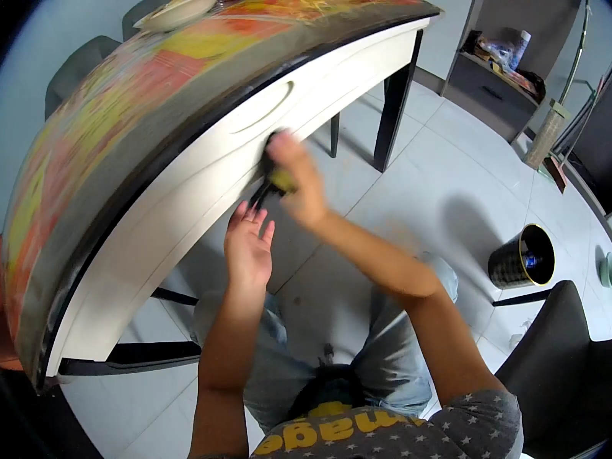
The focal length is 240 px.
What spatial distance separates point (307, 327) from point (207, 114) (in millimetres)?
799

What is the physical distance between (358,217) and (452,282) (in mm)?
622

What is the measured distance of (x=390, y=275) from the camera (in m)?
0.317

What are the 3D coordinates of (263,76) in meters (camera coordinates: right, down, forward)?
(-0.042, -0.138, 0.178)

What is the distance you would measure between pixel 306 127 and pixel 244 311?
0.288 meters

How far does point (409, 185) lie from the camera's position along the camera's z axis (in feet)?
3.203

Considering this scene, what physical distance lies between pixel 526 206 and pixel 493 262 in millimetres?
526

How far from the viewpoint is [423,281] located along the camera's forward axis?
0.302m

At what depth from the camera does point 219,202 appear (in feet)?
1.005

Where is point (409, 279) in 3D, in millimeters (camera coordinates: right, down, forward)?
(147, 73, 308)

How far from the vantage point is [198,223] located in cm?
30.1

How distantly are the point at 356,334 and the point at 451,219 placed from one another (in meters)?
0.649

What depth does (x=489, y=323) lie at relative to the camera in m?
0.715

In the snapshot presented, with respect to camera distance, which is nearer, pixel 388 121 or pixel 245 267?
pixel 245 267

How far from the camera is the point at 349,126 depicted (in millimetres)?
1198

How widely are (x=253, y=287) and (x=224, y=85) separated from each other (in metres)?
0.247

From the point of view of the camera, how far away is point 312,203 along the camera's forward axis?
343 mm

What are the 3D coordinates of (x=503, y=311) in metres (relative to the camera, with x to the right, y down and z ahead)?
(0.851, 0.375, 0.703)

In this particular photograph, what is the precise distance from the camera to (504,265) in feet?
2.305
